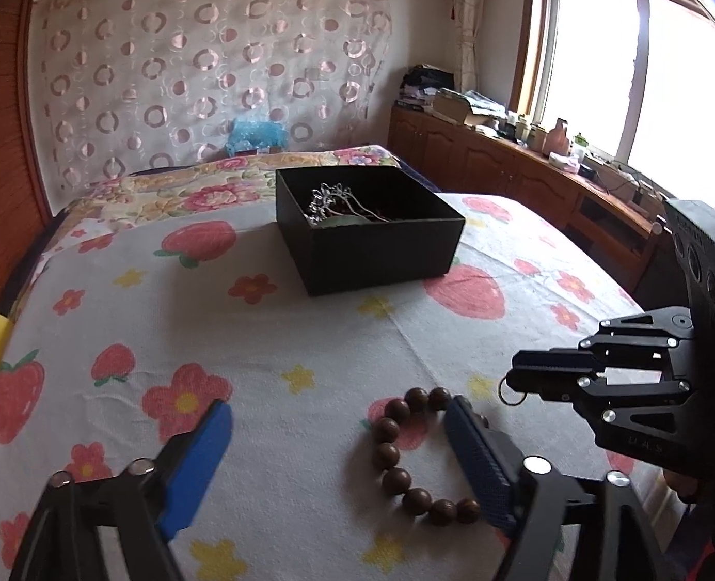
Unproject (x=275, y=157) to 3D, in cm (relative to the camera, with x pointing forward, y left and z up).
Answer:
(131.1, 35.6, 60.3)

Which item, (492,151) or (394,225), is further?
(492,151)

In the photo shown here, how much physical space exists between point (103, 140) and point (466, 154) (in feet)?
7.17

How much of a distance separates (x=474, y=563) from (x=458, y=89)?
236.5 centimetres

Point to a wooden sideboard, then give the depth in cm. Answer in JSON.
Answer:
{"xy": [520, 162], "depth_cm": 130.8}

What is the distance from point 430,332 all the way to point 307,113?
6.877 ft

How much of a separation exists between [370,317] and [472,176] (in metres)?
1.68

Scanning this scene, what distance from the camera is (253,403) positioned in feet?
0.52

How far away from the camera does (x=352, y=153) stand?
4.649ft

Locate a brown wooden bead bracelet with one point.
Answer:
(403, 454)

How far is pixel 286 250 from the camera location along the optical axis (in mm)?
277

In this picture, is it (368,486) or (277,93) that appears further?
(277,93)

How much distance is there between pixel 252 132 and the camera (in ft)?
5.86

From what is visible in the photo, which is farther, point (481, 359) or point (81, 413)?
point (481, 359)

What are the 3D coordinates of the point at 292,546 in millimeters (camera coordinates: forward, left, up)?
(104, 27, -111)

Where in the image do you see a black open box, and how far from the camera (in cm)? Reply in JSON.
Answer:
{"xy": [368, 226], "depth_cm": 20.9}

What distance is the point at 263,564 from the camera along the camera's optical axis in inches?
3.70

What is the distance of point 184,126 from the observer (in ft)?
5.17

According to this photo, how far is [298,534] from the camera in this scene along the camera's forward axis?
10.8 cm

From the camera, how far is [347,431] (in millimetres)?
154
